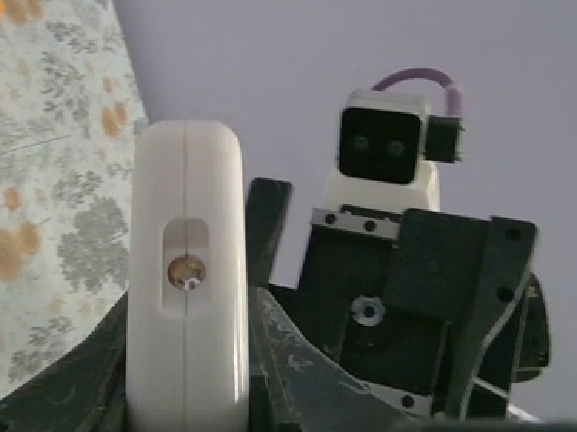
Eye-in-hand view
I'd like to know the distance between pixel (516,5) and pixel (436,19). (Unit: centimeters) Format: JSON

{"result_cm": 8.9}

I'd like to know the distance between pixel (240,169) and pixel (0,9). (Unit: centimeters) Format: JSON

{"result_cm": 60.7}

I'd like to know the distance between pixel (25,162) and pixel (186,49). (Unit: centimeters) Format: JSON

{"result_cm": 35.9}

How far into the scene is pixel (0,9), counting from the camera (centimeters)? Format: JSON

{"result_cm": 61.4}

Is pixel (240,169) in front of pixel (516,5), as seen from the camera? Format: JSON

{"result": true}

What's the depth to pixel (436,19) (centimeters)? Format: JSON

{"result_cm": 81.7}

